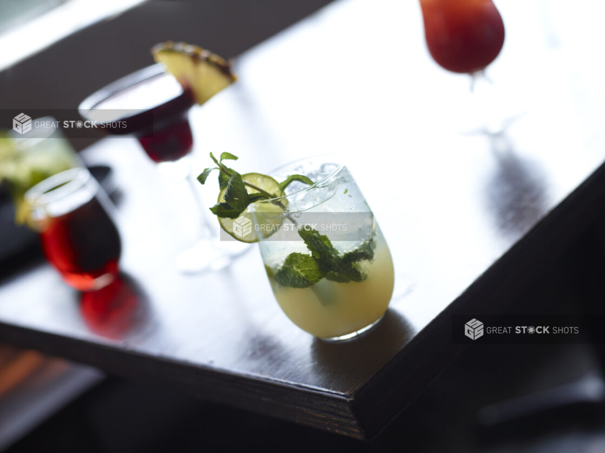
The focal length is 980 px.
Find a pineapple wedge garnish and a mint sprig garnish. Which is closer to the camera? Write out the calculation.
Pineapple wedge garnish: at (195, 68), depth: about 83.8 cm
Mint sprig garnish: at (239, 190), depth: about 60.9 cm
Compare the depths: 60.9 < 83.8
Closer: mint sprig garnish
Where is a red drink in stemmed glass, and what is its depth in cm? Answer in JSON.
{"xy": [160, 142], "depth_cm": 86.3}
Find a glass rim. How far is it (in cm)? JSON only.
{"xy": [308, 187], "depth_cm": 61.8}
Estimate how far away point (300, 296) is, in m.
0.632
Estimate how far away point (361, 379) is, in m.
0.605
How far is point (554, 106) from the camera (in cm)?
82.2
